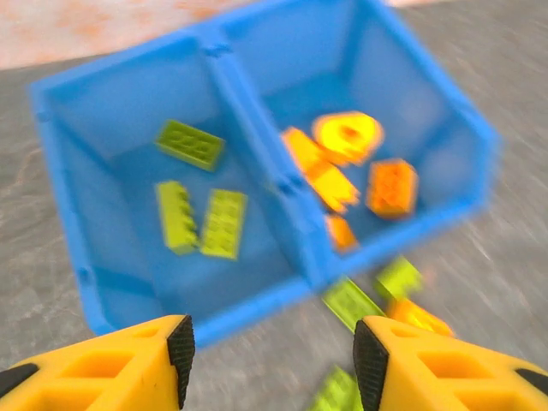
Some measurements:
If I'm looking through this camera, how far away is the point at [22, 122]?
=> around 39.2 cm
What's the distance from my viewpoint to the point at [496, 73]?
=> around 39.9 cm
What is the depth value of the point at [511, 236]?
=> around 32.9 cm
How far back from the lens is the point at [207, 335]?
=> around 25.3 cm
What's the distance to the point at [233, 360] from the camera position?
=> around 29.7 cm
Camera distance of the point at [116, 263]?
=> around 25.8 cm
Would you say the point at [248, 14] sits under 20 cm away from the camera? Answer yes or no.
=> no
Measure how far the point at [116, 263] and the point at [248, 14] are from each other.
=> around 23.5 cm
